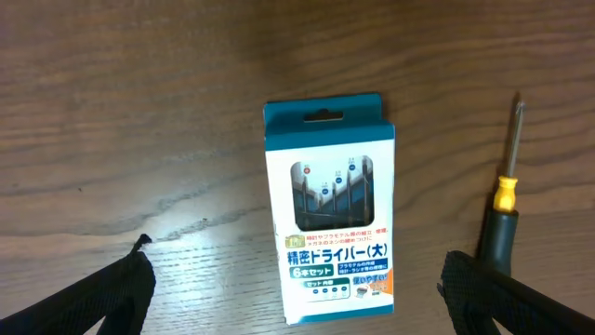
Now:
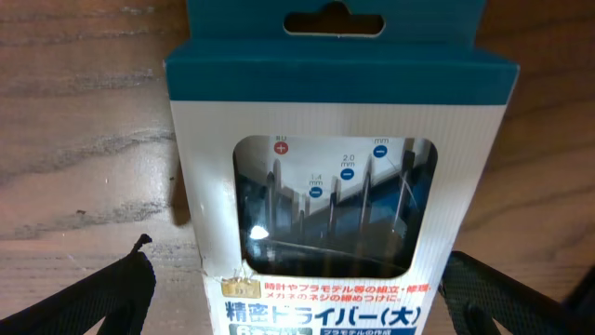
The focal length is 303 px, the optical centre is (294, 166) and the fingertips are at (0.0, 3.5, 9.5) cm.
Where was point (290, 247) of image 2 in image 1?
[316, 217]
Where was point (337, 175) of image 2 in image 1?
[334, 181]
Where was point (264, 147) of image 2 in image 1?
[299, 171]
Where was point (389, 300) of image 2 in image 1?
[368, 239]
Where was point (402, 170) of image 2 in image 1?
[363, 175]
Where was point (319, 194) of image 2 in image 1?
[326, 192]
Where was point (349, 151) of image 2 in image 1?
[337, 168]
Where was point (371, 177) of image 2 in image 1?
[350, 180]
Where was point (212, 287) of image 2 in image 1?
[280, 243]
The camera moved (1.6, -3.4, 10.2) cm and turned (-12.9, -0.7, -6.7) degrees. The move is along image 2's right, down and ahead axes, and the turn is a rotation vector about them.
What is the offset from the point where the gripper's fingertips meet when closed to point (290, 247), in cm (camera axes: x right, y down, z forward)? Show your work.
In image 1: (316, 217)
Lens distortion: small
Corrected for the turn = (316, 217) rotated by (12.9, 0.7, 6.7) degrees = (317, 151)
Parallax in y = 151 - 247 = -96 px
Pixels from centre = 151 - 166 = -15 px
Depth = (focal length · move down - pixels from centre · move ahead) / parallax = (303 · (-3.4) - (-15) · 10.2) / (-96) = (-1030.2 - (-153)) / (-96) = -877.2 / (-96) = 9.1 cm
Right of the camera = (x - centre x) · depth / focal length = (290 - 294) · 9.1 / 303 = -0.1 cm
Down from the camera = (y - centre y) · depth / focal length = (247 - 166) · 9.1 / 303 = 2.4 cm
Offset = (right, down, depth) - fingertips = (-0.1, 2.4, 9.1) - (0.0, 3.5, 9.5) = (-0.1, -1.1, -0.4) cm
Between the fingers? maybe
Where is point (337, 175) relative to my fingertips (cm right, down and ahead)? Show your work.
In image 1: (334, 181)
Lens distortion: small
Corrected for the turn = (334, 181) rotated by (12.9, 0.7, 6.7) degrees = (340, 117)
Parallax in y = 117 - 175 = -58 px
Pixels from centre = 117 - 166 = -49 px
Depth = (focal length · move down - pixels from centre · move ahead) / parallax = (303 · (-3.4) - (-49) · 10.2) / (-58) = (-1030.2 - (-499.8)) / (-58) = -530.4 / (-58) = 9.1 cm
Right of the camera = (x - centre x) · depth / focal length = (337 - 294) · 9.1 / 303 = 1.3 cm
Down from the camera = (y - centre y) · depth / focal length = (175 - 166) · 9.1 / 303 = 0.3 cm
Offset = (right, down, depth) - fingertips = (1.3, 0.3, 9.1) - (0.0, 3.5, 9.5) = (1.3, -3.2, -0.4) cm
Between the fingers? no
